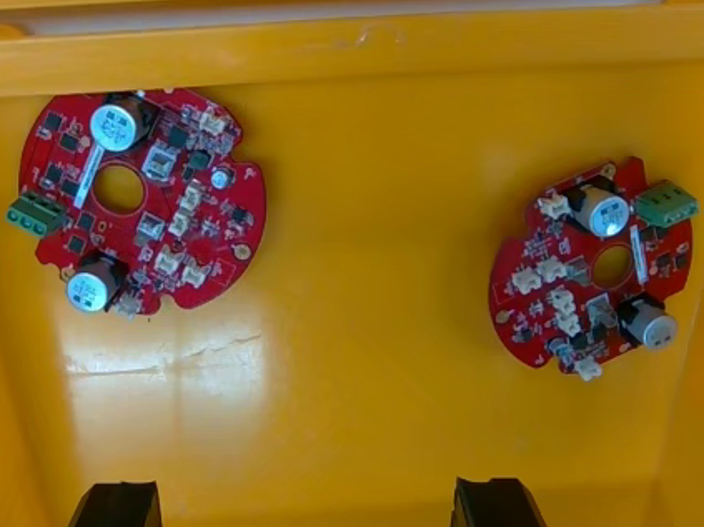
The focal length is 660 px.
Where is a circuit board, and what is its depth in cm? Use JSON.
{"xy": [553, 263], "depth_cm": 25.3}
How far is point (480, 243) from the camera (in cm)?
26.3
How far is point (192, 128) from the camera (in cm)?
22.7
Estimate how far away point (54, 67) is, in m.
0.163
